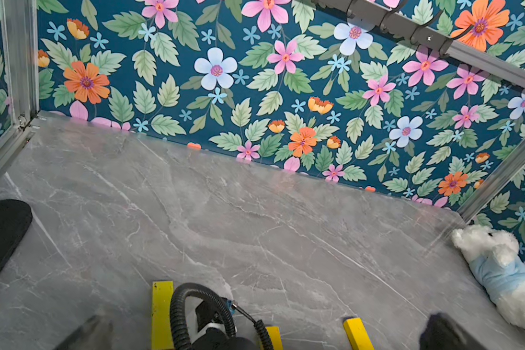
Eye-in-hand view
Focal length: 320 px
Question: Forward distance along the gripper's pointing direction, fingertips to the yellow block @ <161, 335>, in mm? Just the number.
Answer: 206

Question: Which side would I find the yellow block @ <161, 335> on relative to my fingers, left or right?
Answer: left

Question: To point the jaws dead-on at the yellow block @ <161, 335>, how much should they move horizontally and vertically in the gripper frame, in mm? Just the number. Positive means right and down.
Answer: [-147, 303]

